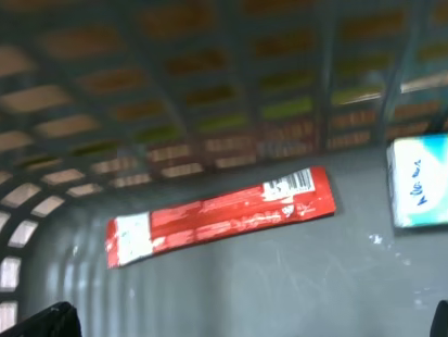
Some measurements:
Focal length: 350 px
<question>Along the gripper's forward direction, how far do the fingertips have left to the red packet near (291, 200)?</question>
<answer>Around 13.9 cm</answer>
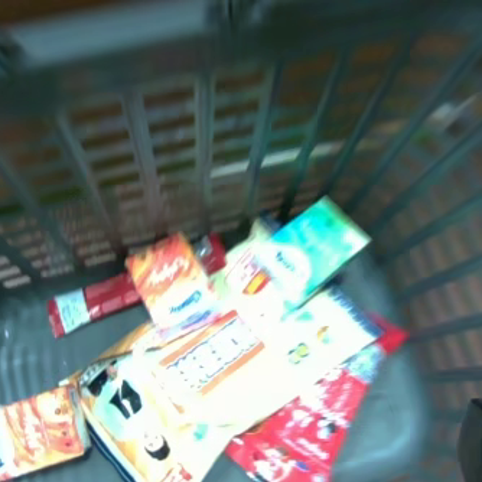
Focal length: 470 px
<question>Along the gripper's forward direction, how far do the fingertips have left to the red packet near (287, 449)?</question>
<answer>Around 19.1 cm</answer>
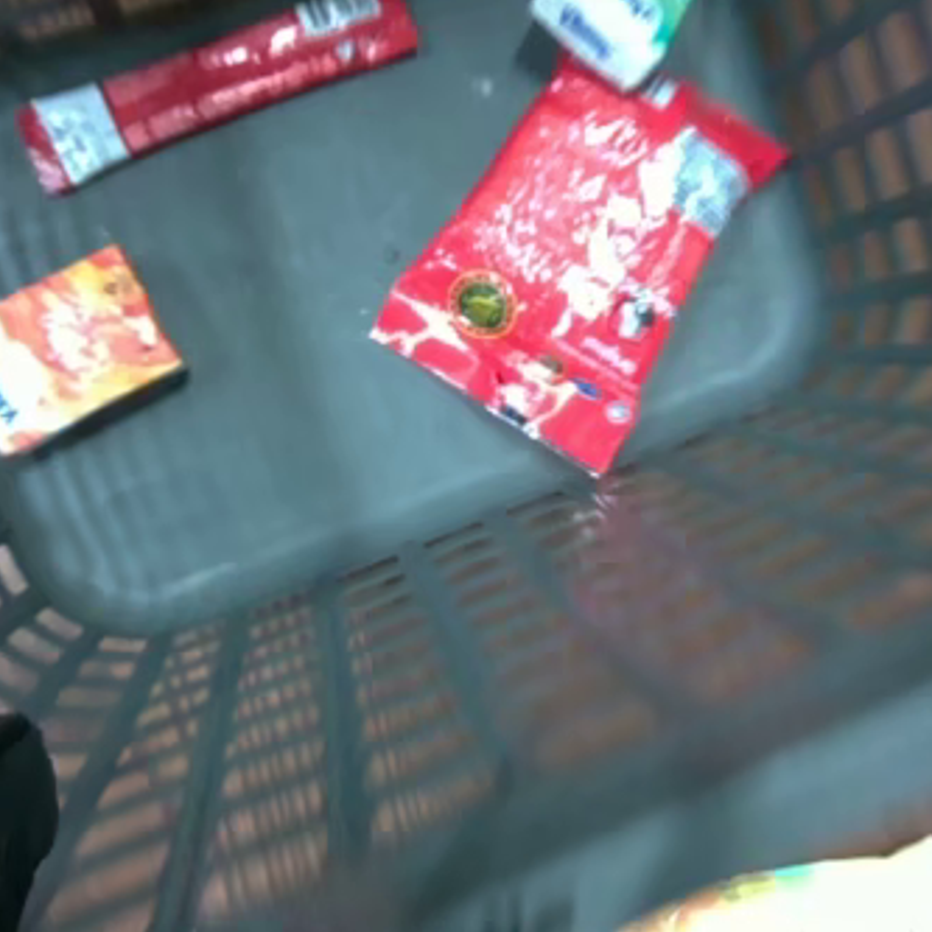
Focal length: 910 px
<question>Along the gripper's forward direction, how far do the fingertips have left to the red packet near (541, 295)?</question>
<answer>Around 28.7 cm</answer>
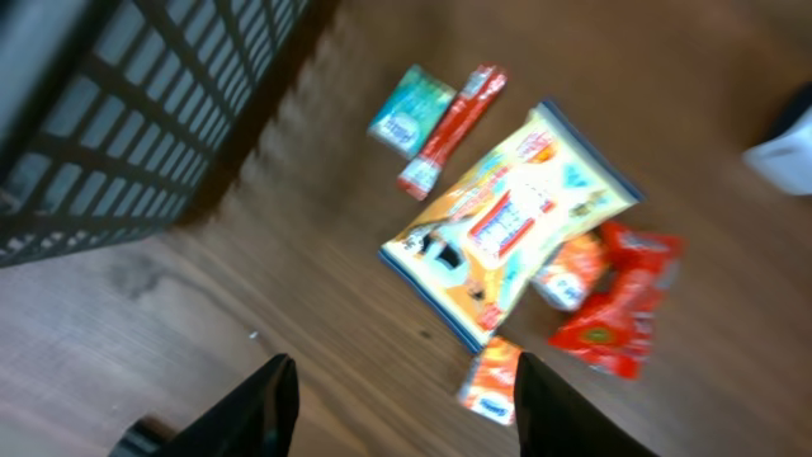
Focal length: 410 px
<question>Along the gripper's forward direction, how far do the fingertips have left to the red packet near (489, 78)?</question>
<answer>Around 38.6 cm</answer>
